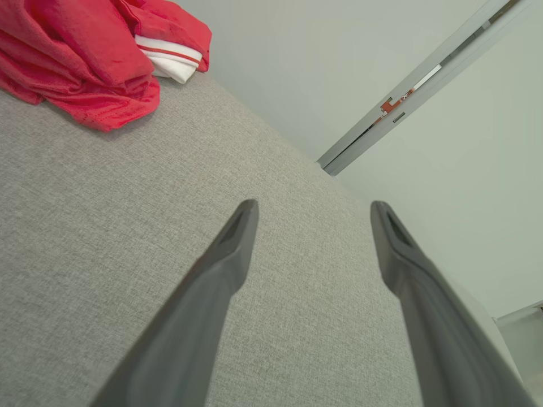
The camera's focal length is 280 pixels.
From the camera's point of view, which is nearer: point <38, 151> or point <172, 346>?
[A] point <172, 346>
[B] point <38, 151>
[A] point <172, 346>

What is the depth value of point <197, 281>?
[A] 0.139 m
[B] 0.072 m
[B] 0.072 m

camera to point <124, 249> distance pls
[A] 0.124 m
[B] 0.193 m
[B] 0.193 m

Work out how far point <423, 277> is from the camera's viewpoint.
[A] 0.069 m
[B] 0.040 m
[A] 0.069 m

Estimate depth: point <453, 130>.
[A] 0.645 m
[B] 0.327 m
[A] 0.645 m

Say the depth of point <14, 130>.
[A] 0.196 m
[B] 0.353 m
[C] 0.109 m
[A] 0.196 m

